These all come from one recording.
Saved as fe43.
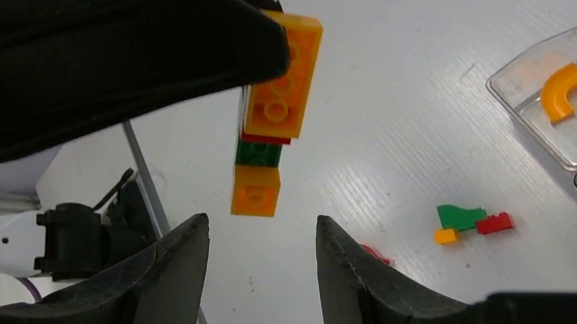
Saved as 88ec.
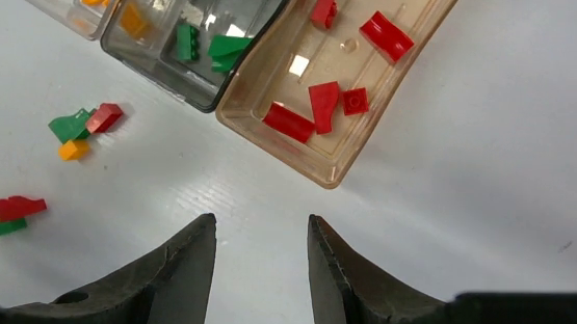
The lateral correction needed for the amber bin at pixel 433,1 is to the right.
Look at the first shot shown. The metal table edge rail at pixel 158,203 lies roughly 44 centimeters from the fingertips.
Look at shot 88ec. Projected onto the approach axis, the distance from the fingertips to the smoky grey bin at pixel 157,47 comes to 18 centimeters.
